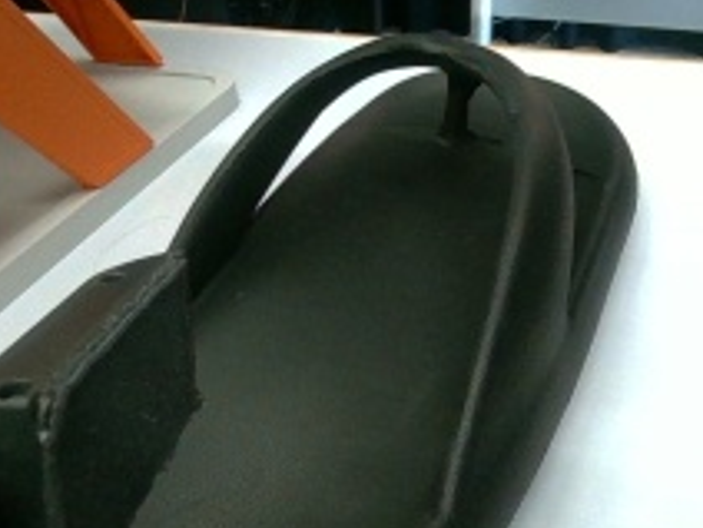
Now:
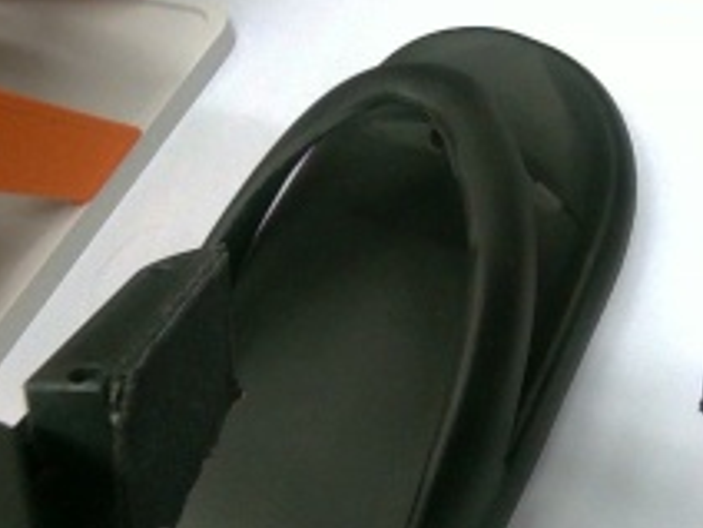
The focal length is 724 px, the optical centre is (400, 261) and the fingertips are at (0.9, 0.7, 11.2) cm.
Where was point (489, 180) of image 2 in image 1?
[528, 99]
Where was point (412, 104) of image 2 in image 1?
[434, 54]
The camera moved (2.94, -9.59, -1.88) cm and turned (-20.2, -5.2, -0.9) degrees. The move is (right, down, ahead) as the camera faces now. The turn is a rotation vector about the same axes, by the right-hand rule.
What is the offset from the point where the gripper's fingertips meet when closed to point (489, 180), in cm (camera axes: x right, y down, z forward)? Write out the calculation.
In image 1: (528, 99)
Lens distortion: small
With the camera's turn undone = (528, 99) rotated by (20.2, 5.2, 0.9) degrees = (630, -211)
Parallax in y = -211 − 180 = -391 px
Pixels from centre = -211 − 261 = -472 px
Depth = (focal length × move down − pixels from centre × move ahead) ÷ parallax = (724 × (-9.59) − (-472) × (-1.88)) ÷ (-391) = (-6943.16 − 887.36) ÷ (-391) = -7830.52 ÷ (-391) = 20.0 cm
Right of the camera = (x − centre x) × depth ÷ focal length = (489 − 400) × 20.0 ÷ 724 = 2.5 cm
Down from the camera = (y − centre y) × depth ÷ focal length = (180 − 261) × 20.0 ÷ 724 = -2.2 cm
From the fingertips = (right, down, depth) − fingertips = (2.5, -2.2, 20.0) − (0.9, 0.7, 11.2) = (1.6, -2.9, 8.8) cm
Would the fingertips close on that exact spot? no
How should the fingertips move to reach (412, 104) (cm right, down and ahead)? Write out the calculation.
In image 1: (434, 54)
Lens distortion: small
With the camera's turn undone = (434, 54) rotated by (20.2, 5.2, 0.9) degrees = (520, -271)
Parallax in y = -271 − 104 = -375 px
Pixels from centre = -271 − 261 = -532 px
Depth = (focal length × move down − pixels from centre × move ahead) ÷ parallax = (724 × (-9.59) − (-532) × (-1.88)) ÷ (-375) = (-6943.16 − 1000.16) ÷ (-375) = -7943.32 ÷ (-375) = 21.2 cm
Right of the camera = (x − centre x) × depth ÷ focal length = (412 − 400) × 21.2 ÷ 724 = 0.4 cm
Down from the camera = (y − centre y) × depth ÷ focal length = (104 − 261) × 21.2 ÷ 724 = -4.6 cm
From the fingertips = (right, down, depth) − fingertips = (0.4, -4.6, 21.2) − (0.9, 0.7, 11.2) = (-0.5, -5.3, 10.0) cm
Would the fingertips close on that exact spot? no
